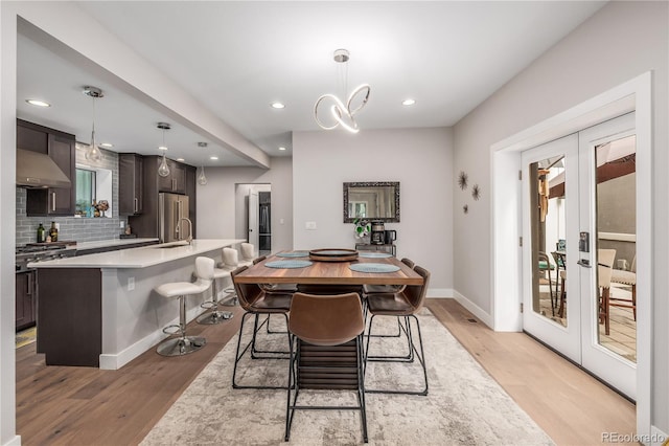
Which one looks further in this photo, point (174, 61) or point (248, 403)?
point (174, 61)

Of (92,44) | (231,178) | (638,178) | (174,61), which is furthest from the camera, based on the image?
(231,178)

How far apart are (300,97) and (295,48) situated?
101 centimetres

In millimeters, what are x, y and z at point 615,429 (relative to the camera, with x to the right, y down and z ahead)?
(1629, 1198, 1784)

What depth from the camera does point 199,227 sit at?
7.05m

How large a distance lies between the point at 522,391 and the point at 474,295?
1818mm

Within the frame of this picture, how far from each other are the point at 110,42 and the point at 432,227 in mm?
4190

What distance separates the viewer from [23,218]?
393cm

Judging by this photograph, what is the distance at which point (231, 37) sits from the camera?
225 cm

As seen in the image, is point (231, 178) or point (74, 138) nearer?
point (74, 138)

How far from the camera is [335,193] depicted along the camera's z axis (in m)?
4.72

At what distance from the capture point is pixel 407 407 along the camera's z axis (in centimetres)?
201

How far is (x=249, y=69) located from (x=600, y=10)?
258 cm

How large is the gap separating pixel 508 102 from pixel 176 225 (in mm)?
5914

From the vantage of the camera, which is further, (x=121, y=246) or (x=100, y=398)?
(x=121, y=246)

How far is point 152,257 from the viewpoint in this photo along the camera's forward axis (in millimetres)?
2920

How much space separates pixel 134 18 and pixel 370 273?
7.51 feet

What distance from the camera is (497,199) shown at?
334cm

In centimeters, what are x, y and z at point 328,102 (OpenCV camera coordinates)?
(-7, -142, 363)

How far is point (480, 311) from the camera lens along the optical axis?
3713 millimetres

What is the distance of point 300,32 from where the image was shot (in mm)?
2207

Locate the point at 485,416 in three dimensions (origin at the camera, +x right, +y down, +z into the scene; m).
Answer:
(0.94, 1.20, 1.92)

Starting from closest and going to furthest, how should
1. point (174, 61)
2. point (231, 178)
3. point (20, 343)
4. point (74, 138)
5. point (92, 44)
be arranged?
point (92, 44), point (174, 61), point (20, 343), point (74, 138), point (231, 178)
